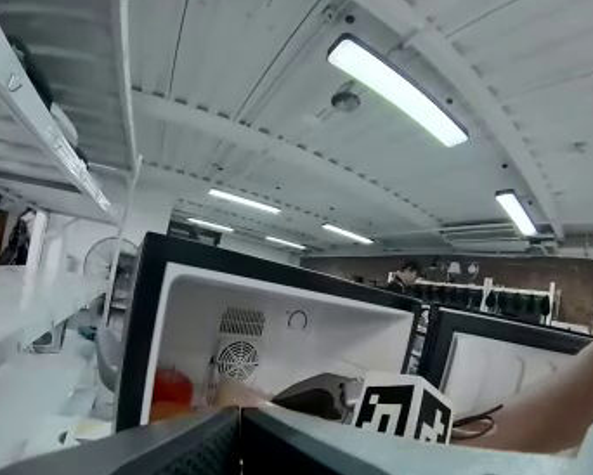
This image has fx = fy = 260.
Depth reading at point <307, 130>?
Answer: Approx. 2.81 m
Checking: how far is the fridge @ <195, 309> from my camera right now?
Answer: Approx. 0.40 m
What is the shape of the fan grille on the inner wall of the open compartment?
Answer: The fan grille is round.
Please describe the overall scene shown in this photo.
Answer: The photo shows an indoor workspace with a ribbed ceiling and several bright light fixtures. In the foreground is an open, dark-edged compartment with a pale interior, holding a red object and a dark object, with a black-and-white patterned cube close by. A person with dark hair is visible in the background.
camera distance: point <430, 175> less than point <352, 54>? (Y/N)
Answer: N
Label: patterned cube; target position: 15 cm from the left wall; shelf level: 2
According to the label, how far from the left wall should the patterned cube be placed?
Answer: 15 cm
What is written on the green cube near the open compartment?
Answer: The cube is not green; it is white with black marker-like patterns.
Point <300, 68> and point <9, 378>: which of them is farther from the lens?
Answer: Point <300, 68>
